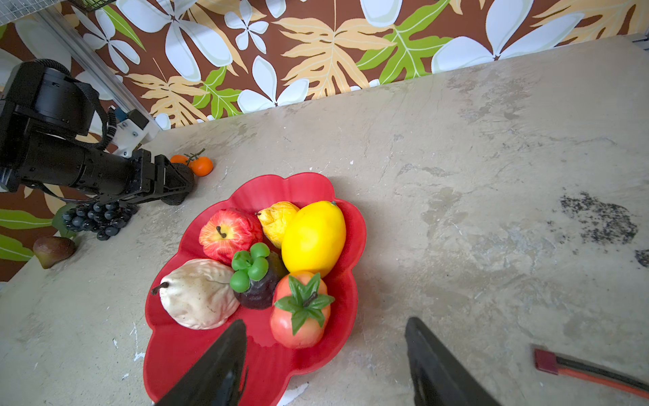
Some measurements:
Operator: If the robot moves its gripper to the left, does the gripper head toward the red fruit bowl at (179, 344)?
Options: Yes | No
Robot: Yes
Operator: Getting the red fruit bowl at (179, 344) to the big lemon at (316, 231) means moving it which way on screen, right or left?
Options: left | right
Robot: right
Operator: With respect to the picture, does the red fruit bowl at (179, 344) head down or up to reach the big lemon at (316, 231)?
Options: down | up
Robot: up
